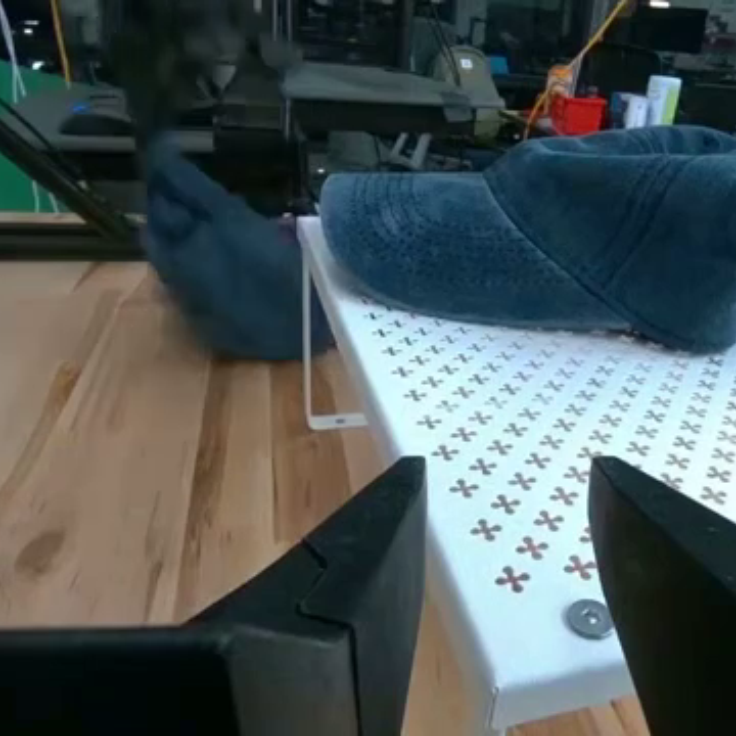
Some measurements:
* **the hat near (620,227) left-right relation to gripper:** right
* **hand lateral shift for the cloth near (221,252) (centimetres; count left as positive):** +17.2
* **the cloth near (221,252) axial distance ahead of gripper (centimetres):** 36.6
